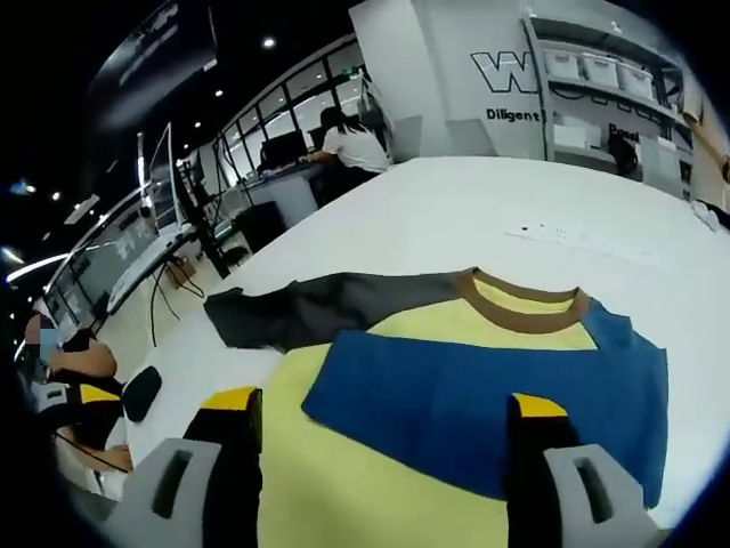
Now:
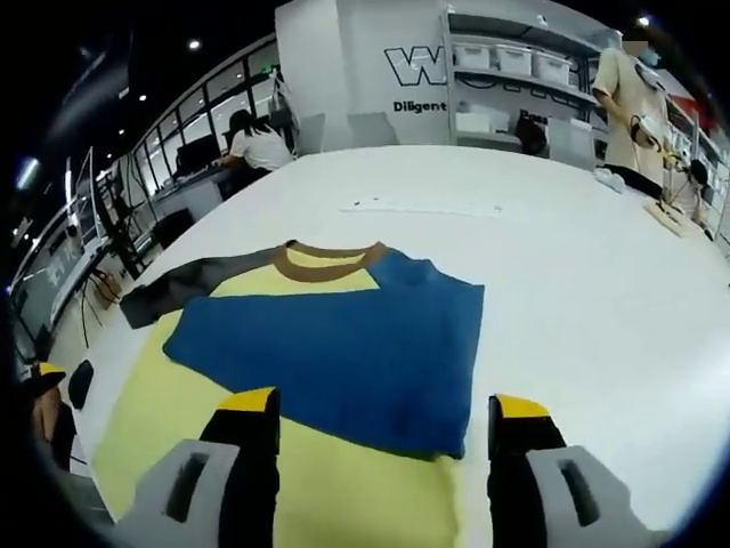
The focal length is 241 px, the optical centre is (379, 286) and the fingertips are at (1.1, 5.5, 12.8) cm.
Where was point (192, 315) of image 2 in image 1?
[347, 358]
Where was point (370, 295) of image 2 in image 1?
[591, 357]
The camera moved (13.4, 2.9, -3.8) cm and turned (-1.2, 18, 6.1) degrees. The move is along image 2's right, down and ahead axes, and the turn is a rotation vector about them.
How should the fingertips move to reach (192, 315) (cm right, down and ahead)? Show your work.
Same point in image 1: (347, 358)
Lens distortion: too large to triangulate
Depth ≈ 21.5 cm
Right of the camera ≈ -21.5 cm
Down from the camera ≈ 3.4 cm
From the fingertips = (right, down, depth) - fingertips = (-21.5, 3.4, 21.5) - (1.1, 5.5, 12.8) = (-22.6, -2.1, 8.7) cm
Between the fingers? no
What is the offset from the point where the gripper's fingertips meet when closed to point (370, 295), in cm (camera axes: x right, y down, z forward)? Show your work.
Same point in image 1: (591, 357)
Lens distortion: too large to triangulate
Depth ≈ 21.4 cm
Right of the camera = (x - centre x) · depth / focal length = (370 - 379) · 21.4 / 241 = -0.8 cm
Down from the camera = (y - centre y) · depth / focal length = (295 - 286) · 21.4 / 241 = 0.8 cm
From the fingertips = (right, down, depth) - fingertips = (-0.8, 0.8, 21.4) - (1.1, 5.5, 12.8) = (-1.9, -4.7, 8.6) cm
Between the fingers? no
